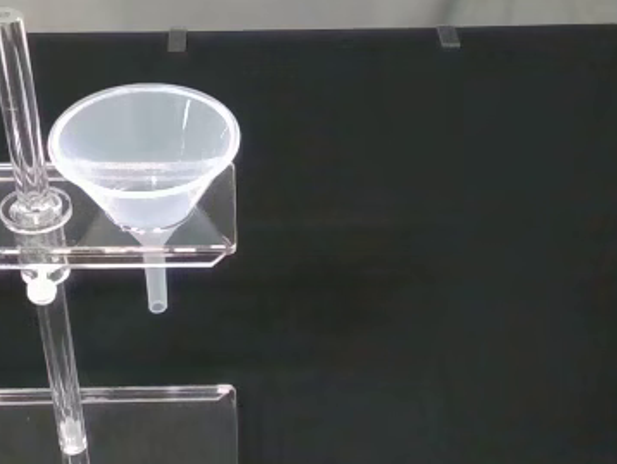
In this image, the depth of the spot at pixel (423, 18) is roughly 1366 millimeters.
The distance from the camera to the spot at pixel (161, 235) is 501 millimeters.
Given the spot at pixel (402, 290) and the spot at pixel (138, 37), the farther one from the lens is the spot at pixel (138, 37).
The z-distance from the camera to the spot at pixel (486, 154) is 905 millimeters.
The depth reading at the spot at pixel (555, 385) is 692 millimeters.
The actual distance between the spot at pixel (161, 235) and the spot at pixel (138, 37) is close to 586 millimeters.
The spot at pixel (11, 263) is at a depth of 489 millimeters.
